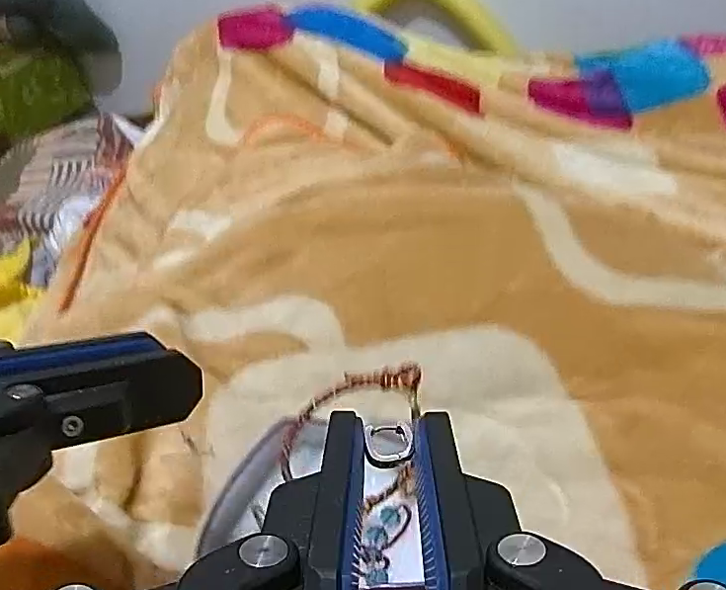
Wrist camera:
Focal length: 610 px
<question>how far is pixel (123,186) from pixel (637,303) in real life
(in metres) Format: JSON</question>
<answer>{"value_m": 0.534}</answer>
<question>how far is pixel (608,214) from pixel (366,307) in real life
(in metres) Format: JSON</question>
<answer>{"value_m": 0.157}</answer>
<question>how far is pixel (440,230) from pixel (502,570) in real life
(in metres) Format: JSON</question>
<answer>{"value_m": 0.262}</answer>
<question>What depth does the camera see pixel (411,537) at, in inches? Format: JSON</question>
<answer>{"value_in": 8.1}</answer>
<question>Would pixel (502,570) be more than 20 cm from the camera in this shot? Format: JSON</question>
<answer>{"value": false}</answer>
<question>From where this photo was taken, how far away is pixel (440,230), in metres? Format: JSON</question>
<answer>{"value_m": 0.328}</answer>
